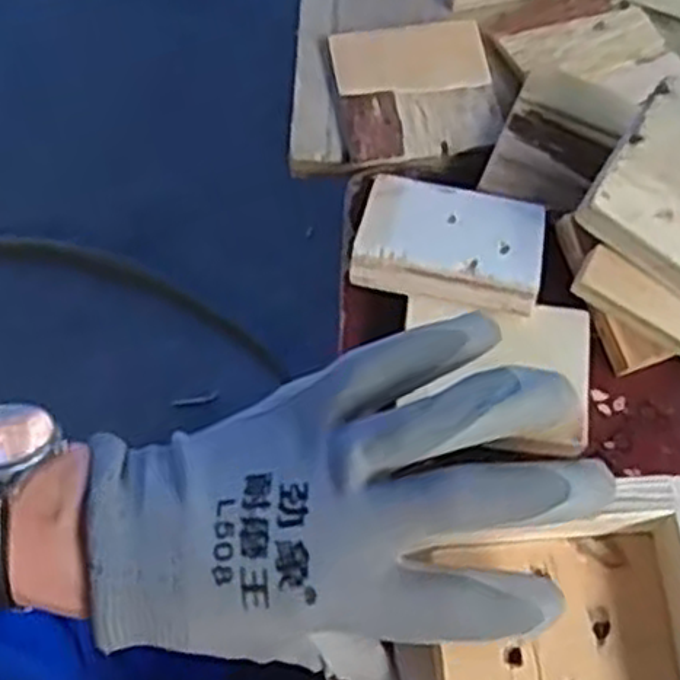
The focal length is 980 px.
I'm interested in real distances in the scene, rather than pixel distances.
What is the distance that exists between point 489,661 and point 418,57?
335mm

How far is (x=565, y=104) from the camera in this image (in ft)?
1.716

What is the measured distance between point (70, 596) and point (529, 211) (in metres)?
0.285

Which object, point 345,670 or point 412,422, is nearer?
point 412,422

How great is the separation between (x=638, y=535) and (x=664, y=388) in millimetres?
115

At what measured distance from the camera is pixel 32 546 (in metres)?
0.339

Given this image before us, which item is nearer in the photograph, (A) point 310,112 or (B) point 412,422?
(B) point 412,422

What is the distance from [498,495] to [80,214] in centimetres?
104.6

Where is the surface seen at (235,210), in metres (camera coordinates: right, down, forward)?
(-0.136, -0.171, 1.293)

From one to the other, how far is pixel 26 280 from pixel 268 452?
0.913 meters

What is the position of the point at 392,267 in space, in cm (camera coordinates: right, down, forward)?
(2.6, -3.5, 46.7)

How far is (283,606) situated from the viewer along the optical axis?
0.325 meters

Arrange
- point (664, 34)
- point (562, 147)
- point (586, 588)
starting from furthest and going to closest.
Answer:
point (664, 34)
point (562, 147)
point (586, 588)

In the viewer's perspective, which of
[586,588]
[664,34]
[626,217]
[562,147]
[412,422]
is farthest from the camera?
[664,34]

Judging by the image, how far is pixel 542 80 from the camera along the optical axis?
0.528 meters

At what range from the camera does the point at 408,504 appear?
0.324 m

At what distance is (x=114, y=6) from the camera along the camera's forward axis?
4.367 ft

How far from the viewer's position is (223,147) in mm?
1322

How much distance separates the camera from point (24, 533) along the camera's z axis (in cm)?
33.8

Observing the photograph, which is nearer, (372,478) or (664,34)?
(372,478)

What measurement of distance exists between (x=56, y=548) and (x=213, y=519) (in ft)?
0.178

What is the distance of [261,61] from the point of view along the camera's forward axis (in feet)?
4.383

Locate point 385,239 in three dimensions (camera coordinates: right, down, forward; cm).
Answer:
(2.2, -4.9, 47.1)
